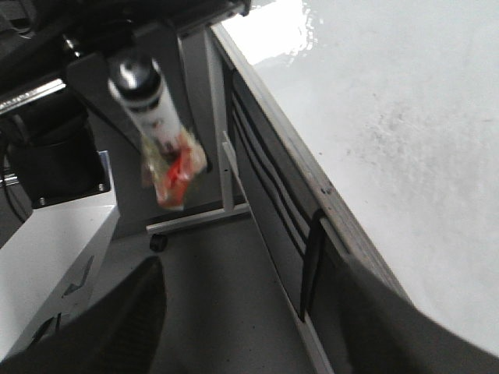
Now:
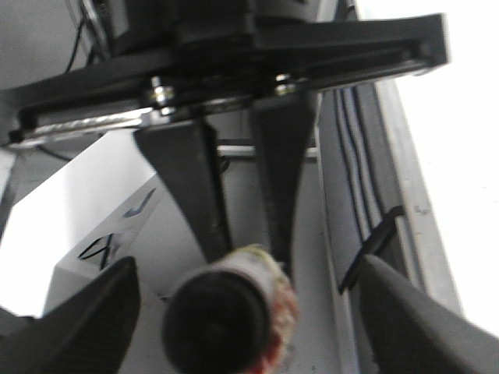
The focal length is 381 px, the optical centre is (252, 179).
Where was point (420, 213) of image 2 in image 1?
[326, 193]
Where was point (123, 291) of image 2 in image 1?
on the gripper
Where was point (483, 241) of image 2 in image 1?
[373, 194]
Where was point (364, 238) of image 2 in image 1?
[303, 252]
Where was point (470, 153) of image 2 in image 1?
[346, 136]
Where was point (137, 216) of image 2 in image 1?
[81, 291]
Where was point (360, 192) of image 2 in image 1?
[287, 212]
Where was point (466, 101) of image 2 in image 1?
[333, 102]
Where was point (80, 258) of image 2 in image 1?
hidden
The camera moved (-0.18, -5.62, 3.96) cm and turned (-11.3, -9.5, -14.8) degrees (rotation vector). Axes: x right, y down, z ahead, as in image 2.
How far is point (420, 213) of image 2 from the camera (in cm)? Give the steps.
Same point in image 1: (326, 193)
Lens distortion: small
Corrected for the turn = (326, 193) rotated by (11.3, 9.5, 14.8) degrees = (398, 145)
Shift in y = 145 − 213 = -68 px
Pixels from centre = 145 − 179 = -34 px
Depth = (focal length × move down − pixels from centre × move ahead) / shift = (381 × (-5.62) − (-34) × 3.96) / (-68) = (-2141.22 − (-134.64)) / (-68) = -2006.58 / (-68) = 29.5 cm
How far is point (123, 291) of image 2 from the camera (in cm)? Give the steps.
Same point in image 1: it moves with the camera, so can't triangulate
Depth ≈ 9.6 cm
